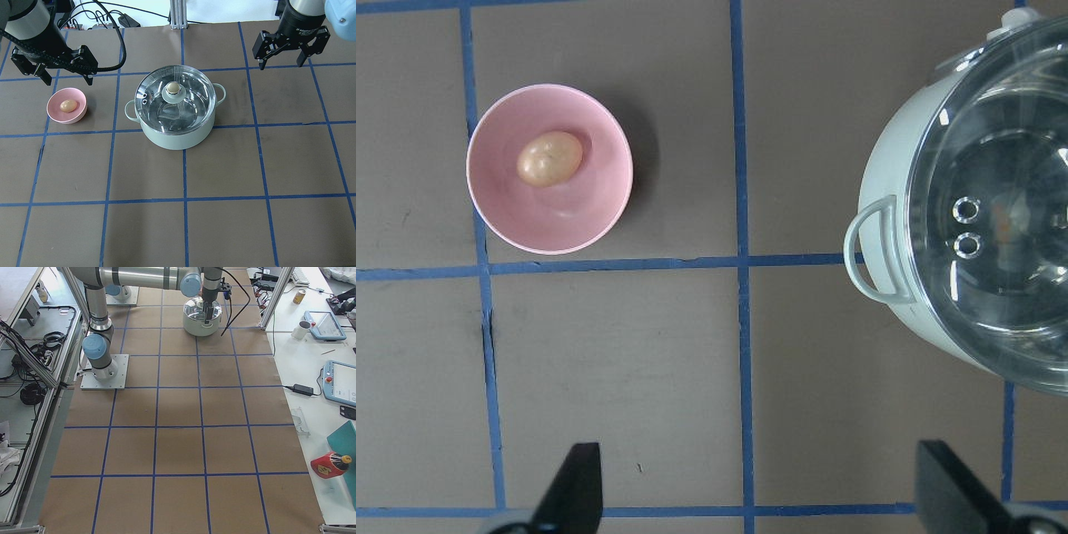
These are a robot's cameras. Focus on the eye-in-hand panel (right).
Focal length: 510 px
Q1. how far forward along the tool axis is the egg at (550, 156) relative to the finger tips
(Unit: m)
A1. The egg at (550, 156): 0.292m.

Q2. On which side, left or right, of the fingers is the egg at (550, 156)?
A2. From what I can see, left.

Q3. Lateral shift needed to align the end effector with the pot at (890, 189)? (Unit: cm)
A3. My estimate is 10.6cm to the right.

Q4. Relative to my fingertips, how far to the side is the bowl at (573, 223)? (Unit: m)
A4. Roughly 0.138m to the left.

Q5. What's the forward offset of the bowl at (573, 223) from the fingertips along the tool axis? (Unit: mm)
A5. 303mm or so.

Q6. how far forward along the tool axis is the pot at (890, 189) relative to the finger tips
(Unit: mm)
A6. Roughly 197mm ahead of the tips.

